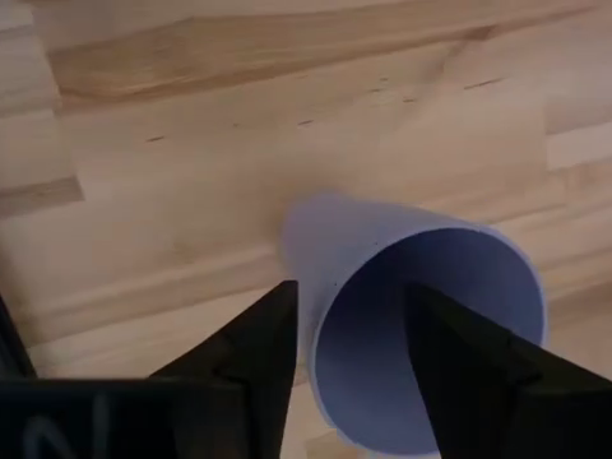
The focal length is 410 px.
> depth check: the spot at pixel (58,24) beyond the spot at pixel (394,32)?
No
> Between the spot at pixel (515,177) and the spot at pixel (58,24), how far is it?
26.6 centimetres
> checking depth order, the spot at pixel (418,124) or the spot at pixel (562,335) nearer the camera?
The spot at pixel (418,124)
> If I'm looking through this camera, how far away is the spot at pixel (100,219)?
21.8 centimetres
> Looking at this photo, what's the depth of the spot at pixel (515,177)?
25.9 centimetres
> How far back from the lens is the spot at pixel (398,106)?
23.5 centimetres
